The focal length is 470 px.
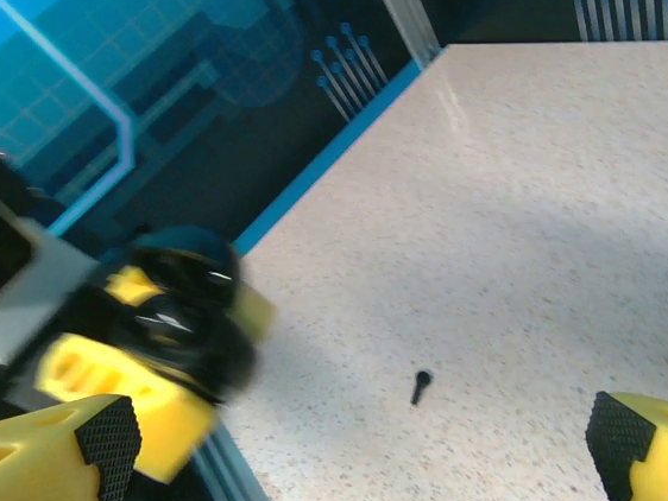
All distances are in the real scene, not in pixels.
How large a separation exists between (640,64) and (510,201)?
24.9 cm

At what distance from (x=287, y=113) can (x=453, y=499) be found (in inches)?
25.21

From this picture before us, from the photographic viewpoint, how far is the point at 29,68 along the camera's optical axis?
598mm

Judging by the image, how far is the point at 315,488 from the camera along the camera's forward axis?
437 mm

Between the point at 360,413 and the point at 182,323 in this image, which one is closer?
the point at 182,323

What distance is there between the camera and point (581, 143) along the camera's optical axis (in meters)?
0.526

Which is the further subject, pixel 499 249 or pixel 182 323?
pixel 499 249

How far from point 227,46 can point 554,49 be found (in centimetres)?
49.2

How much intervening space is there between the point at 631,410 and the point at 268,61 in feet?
2.534

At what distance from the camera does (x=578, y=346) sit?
1.268 ft

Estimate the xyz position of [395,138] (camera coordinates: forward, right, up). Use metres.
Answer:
(0.743, 0.099, 0.181)

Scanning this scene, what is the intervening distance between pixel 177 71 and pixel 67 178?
0.716 feet

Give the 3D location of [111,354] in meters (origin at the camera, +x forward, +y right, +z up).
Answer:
(0.147, -0.069, -0.032)

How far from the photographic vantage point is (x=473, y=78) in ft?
2.393

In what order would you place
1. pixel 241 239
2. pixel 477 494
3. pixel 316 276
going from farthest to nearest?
1. pixel 241 239
2. pixel 316 276
3. pixel 477 494

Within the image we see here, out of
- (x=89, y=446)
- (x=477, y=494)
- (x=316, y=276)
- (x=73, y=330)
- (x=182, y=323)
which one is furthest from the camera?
(x=316, y=276)

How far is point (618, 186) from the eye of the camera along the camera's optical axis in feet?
1.517

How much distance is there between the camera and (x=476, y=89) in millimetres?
706

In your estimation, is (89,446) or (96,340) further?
(96,340)

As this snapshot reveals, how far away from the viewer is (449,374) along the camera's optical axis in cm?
43.5

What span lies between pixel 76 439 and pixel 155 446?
66 millimetres

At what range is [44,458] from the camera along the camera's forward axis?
0.070m

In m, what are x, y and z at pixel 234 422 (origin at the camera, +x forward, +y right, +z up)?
(0.545, -0.114, -0.199)
